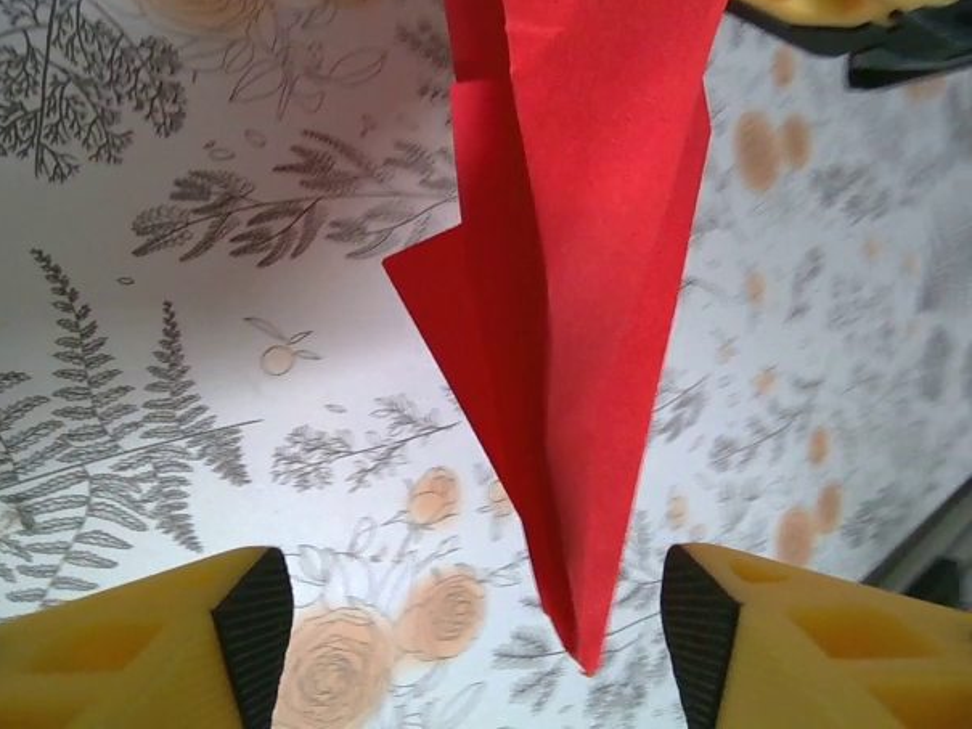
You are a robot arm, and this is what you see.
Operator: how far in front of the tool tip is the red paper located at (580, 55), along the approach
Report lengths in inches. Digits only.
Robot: 1.1
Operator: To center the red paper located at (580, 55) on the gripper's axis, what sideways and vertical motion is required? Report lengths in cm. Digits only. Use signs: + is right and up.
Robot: (+1.5, +7.0)
